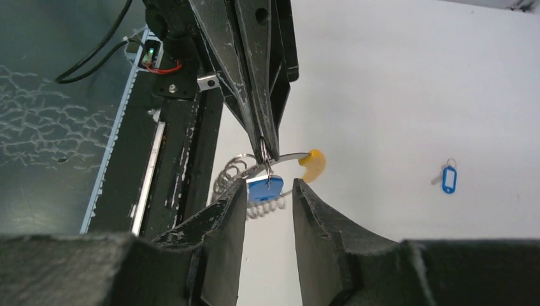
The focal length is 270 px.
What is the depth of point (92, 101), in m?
0.450
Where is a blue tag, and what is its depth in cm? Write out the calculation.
Position in the image: (449, 172)
Edge pixels: (447, 193), (450, 166)
Span in the image = √((450 - 447)² + (193 - 166)²) = 27 px
Real span ≈ 4.8 cm
Distance from the camera = focal length · real span / span in the image = 270 · 4.8 / 27 = 48.0 cm
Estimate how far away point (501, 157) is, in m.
0.490
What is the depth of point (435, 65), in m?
0.551
